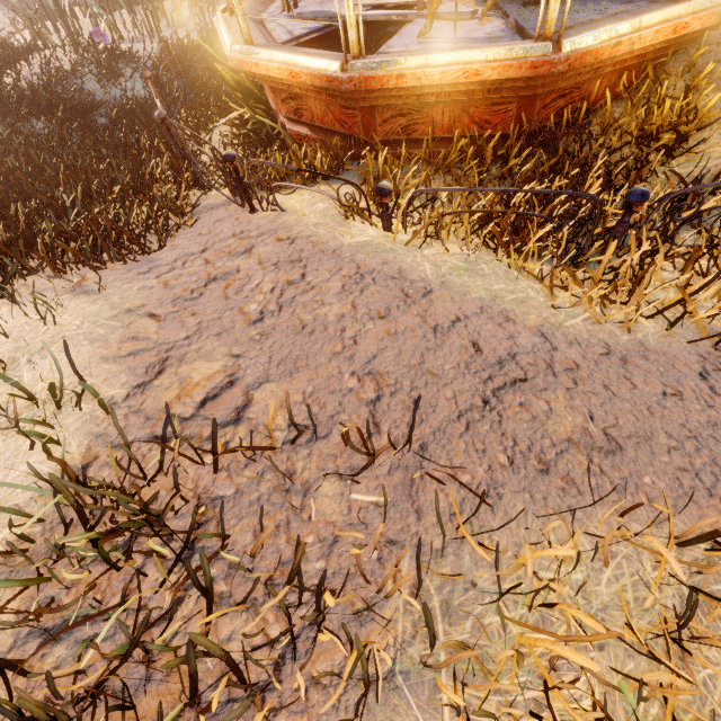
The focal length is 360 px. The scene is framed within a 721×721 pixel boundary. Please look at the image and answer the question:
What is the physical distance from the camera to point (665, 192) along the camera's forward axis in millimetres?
3268

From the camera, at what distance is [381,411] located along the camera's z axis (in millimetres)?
2064

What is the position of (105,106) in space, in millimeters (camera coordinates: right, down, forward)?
(-5627, -5602, 7949)

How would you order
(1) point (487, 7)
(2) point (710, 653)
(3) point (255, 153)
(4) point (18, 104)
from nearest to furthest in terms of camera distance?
(2) point (710, 653)
(1) point (487, 7)
(3) point (255, 153)
(4) point (18, 104)

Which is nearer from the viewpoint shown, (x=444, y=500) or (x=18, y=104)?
(x=444, y=500)

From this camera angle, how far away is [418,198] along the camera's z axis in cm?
397

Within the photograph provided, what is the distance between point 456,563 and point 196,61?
12.3 meters

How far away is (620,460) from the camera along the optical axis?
1802 millimetres

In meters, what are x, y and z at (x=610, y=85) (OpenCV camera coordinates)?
(2.90, -3.20, 4.19)

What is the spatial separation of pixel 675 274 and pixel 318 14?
6025 mm

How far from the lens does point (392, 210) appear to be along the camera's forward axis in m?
3.43

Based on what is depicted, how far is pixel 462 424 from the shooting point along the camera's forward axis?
197 centimetres

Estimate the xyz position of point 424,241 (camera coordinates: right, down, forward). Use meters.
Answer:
(0.58, -1.09, 3.31)

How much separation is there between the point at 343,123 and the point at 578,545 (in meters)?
5.27

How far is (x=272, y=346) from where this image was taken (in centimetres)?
250

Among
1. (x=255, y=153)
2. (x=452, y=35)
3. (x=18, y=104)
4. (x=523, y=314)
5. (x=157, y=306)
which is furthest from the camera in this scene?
(x=18, y=104)

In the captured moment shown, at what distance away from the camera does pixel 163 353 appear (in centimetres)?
260

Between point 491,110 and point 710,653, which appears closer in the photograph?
point 710,653

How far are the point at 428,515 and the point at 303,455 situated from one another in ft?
2.32

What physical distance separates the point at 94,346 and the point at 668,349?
401 cm

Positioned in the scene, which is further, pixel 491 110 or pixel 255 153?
pixel 255 153

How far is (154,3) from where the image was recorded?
11.1 meters

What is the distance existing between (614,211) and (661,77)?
200 centimetres
